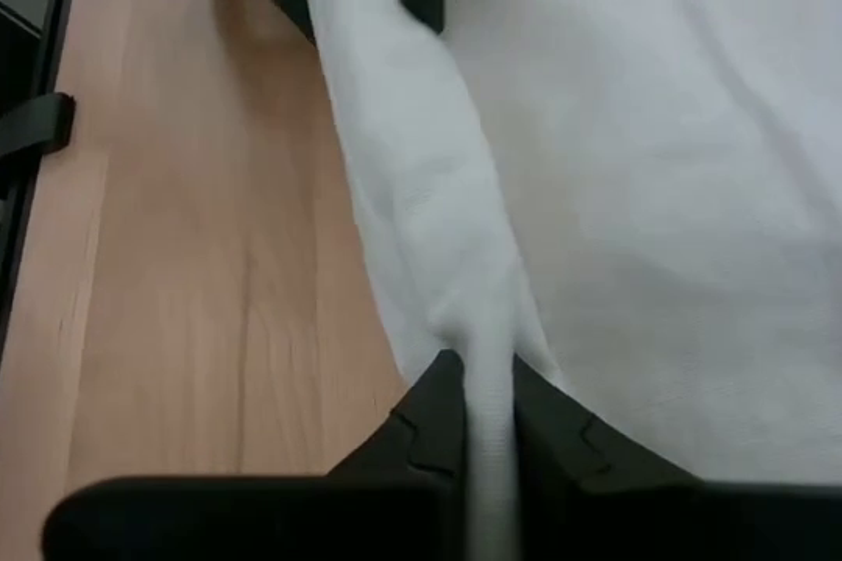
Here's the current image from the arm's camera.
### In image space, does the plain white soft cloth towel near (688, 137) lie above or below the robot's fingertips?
above

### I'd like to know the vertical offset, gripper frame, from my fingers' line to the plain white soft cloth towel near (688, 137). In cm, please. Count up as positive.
4.7

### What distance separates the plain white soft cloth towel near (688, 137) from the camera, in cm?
10.9

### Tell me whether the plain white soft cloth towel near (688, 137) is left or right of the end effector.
right

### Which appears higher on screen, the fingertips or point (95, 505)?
the fingertips

